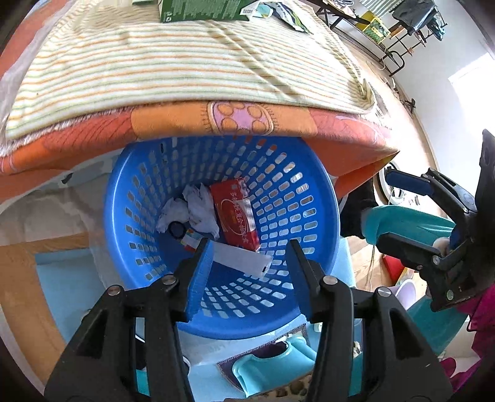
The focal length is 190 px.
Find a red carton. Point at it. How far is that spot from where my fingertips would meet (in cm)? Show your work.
Where the fingertips would meet: pixel (247, 244), depth: about 13.1 cm
Red carton: pixel (236, 214), depth: about 35.1 cm
Forward = object depth - fingertip depth = 35.1 - 13.1 = 22.0 cm
Right of the fingertips: about -2.1 cm
Down from the fingertips: about 0.2 cm
Distance = sqrt(forward^2 + right^2 + down^2) = sqrt(22.0^2 + (-2.1)^2 + 0.2^2) = 22.1 cm
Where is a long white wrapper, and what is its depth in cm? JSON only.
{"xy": [241, 261], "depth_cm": 31.6}
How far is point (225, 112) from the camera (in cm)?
13.2
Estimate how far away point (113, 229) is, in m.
0.128
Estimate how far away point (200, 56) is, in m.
0.130
